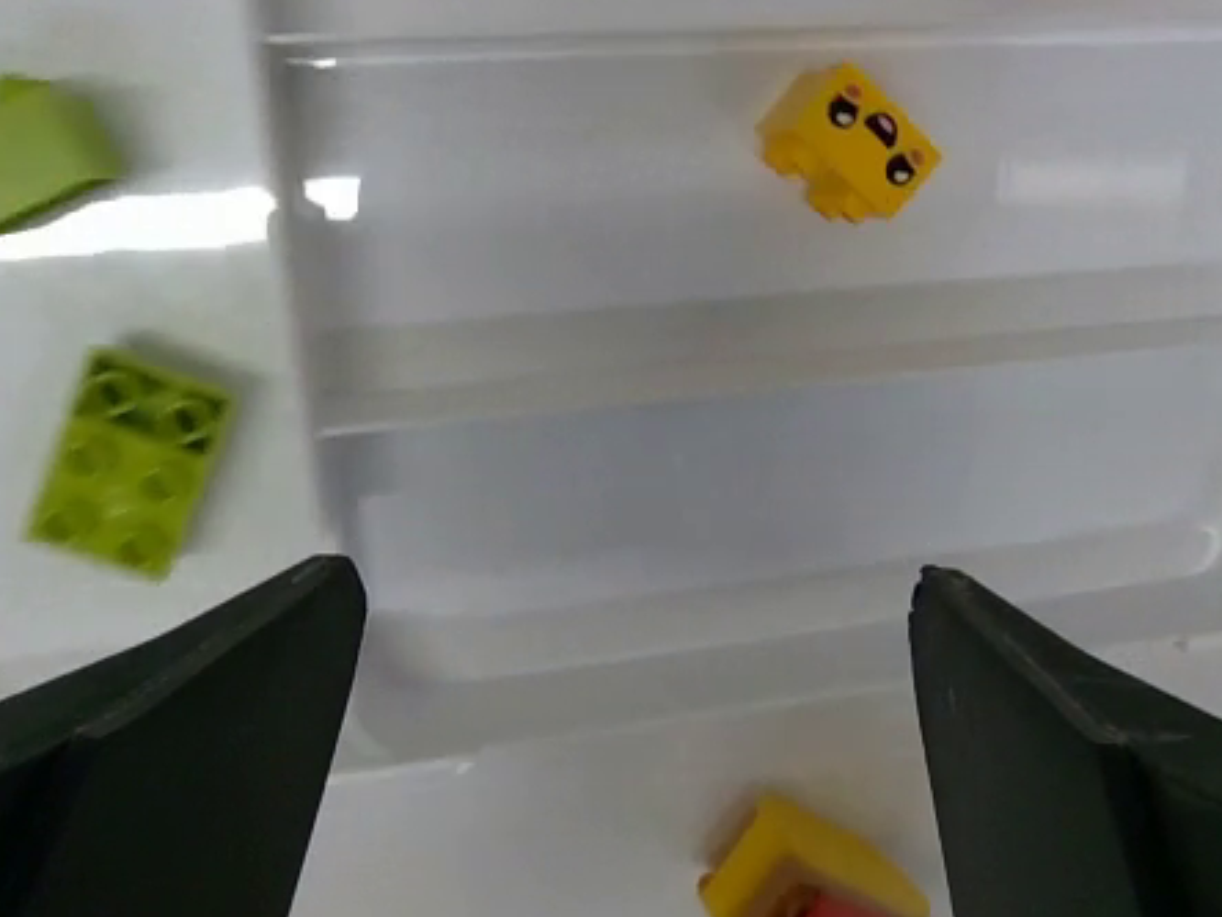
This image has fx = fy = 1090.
Of two statements, 'the block at (x=144, y=433) is left of the centre' and 'the block at (x=144, y=433) is right of the centre', which is false, the first or the second?
Answer:
the second
Say the block at (x=144, y=433) is blown leftward. Does it drift toward the edge or the middle of the image?
Answer:
the edge
